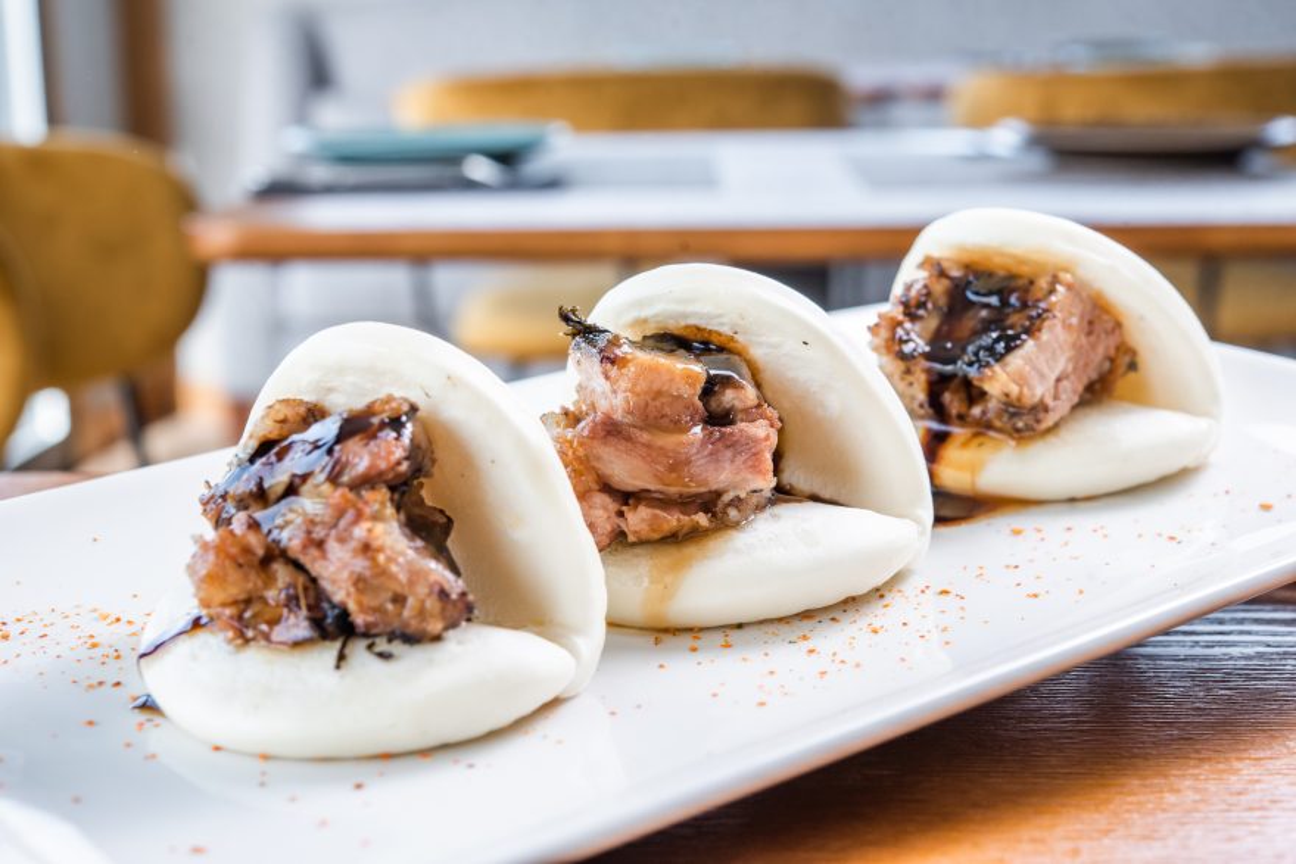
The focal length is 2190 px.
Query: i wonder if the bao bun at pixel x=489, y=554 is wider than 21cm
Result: No.
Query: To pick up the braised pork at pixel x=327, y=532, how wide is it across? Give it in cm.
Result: Somewhere near 5.2cm.
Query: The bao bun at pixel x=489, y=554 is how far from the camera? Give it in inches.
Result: About 18.3in from the camera.
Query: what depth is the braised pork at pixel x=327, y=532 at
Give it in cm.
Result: Around 44.4cm.
